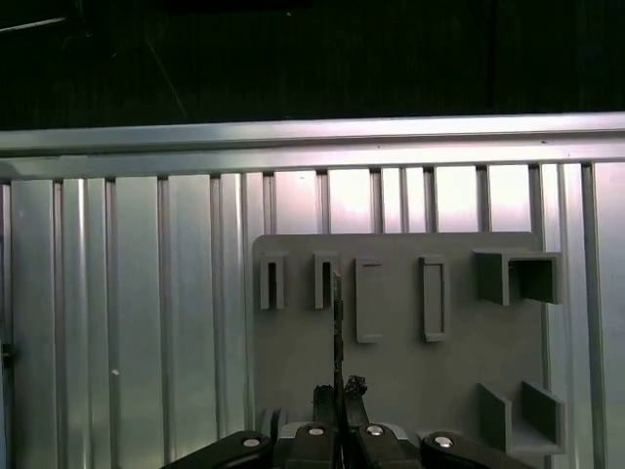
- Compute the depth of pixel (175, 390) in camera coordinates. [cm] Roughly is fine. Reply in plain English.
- The estimated depth of pixel (175, 390) from the camera is 28 cm.
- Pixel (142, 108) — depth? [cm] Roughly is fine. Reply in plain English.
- From the viewpoint of this photo, pixel (142, 108) is 107 cm away.
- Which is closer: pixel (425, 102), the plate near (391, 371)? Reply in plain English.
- Comparing how far pixel (425, 102) and the plate near (391, 371) are from the camera, the nearer is the plate near (391, 371).
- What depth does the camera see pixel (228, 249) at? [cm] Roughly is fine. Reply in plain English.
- Relative to the camera, pixel (228, 249) sits at a depth of 28 cm.
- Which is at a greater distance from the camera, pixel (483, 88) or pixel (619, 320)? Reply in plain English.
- Comparing pixel (619, 320) and pixel (483, 88), the more distant object is pixel (483, 88).
